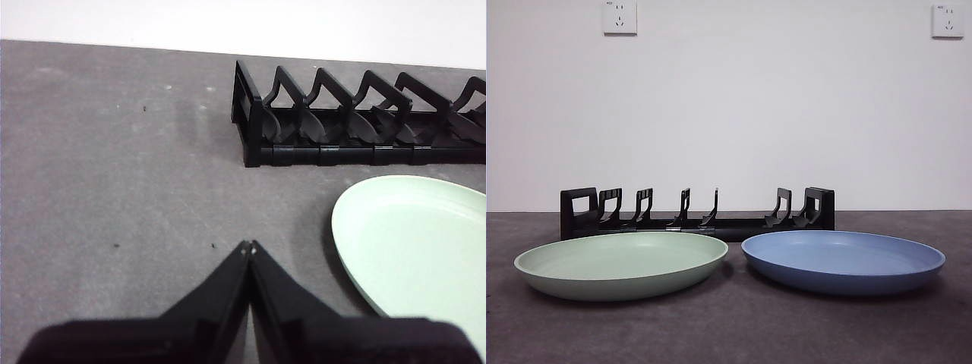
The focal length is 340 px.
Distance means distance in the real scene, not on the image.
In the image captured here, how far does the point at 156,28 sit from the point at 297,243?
21.77 inches

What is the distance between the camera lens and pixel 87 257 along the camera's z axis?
251mm

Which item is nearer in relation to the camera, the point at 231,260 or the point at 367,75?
the point at 231,260

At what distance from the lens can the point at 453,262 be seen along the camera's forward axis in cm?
28.4

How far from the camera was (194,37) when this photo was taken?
685 mm

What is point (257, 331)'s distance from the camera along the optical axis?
106mm

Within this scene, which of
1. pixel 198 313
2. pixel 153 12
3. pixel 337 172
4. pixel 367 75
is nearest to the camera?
pixel 198 313

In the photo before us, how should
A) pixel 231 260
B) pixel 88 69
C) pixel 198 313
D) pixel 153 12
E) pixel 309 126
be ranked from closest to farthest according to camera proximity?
pixel 198 313, pixel 231 260, pixel 309 126, pixel 88 69, pixel 153 12

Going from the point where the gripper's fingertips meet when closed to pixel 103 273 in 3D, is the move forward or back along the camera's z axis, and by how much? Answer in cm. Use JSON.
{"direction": "forward", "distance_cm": 10.9}

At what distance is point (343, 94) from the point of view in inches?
15.79

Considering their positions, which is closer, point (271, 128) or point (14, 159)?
point (14, 159)

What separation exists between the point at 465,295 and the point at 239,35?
2.007 feet

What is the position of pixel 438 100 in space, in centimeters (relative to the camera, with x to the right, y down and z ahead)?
(21.9, -9.5, 40.0)

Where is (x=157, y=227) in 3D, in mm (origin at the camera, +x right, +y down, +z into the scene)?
(-75, 37, 282)

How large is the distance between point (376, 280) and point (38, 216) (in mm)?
269

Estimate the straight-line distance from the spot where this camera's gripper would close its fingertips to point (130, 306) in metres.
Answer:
0.130

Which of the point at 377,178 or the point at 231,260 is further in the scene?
the point at 377,178

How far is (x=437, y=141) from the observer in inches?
17.87

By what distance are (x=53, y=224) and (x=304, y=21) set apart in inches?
24.49

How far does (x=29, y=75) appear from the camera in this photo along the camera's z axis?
503 mm

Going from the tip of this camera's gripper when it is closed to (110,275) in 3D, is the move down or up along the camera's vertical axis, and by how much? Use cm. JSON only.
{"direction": "down", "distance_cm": 3.7}

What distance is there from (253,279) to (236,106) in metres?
0.358

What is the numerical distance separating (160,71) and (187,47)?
0.481ft

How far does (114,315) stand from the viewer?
0.713 ft

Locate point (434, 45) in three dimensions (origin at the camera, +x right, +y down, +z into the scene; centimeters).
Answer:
(41.5, -30.9, 77.7)

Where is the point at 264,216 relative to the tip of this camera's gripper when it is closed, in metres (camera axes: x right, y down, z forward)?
(0.014, 0.004, 0.177)

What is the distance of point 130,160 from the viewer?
356mm
